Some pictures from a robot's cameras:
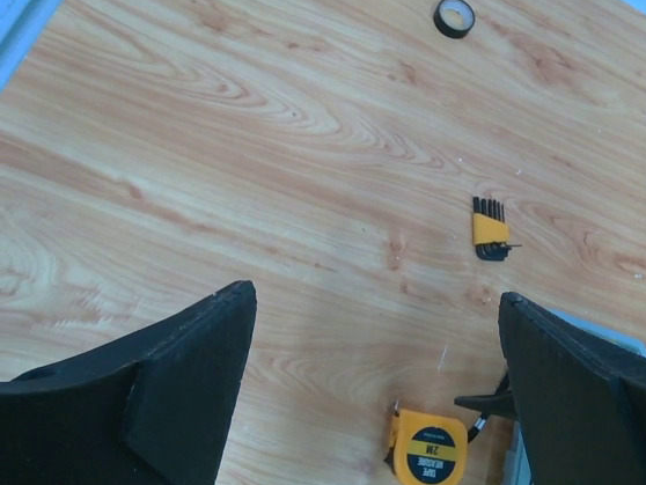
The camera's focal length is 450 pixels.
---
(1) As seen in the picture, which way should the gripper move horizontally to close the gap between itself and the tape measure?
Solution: right
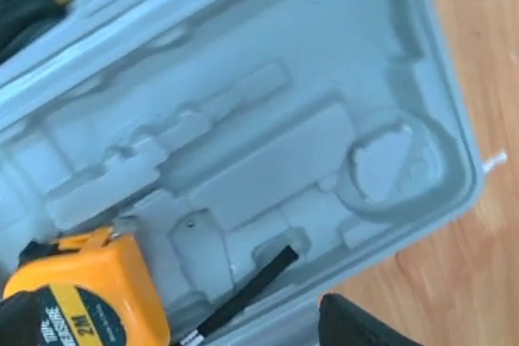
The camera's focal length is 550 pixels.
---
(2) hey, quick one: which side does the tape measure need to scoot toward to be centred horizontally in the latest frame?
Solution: right
